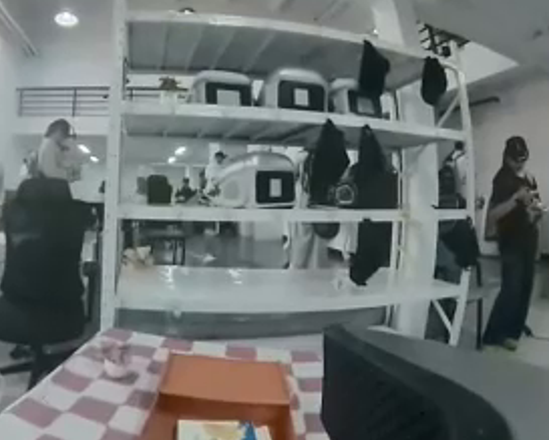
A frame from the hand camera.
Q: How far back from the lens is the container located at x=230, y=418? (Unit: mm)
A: 531 mm
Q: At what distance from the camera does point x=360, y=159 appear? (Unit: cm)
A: 146.5 cm
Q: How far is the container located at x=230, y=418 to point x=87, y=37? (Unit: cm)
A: 701.6 cm
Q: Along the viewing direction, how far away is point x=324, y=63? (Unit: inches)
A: 68.8 in
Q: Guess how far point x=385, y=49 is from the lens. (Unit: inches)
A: 61.1 in
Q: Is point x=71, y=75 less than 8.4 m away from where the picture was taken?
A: yes
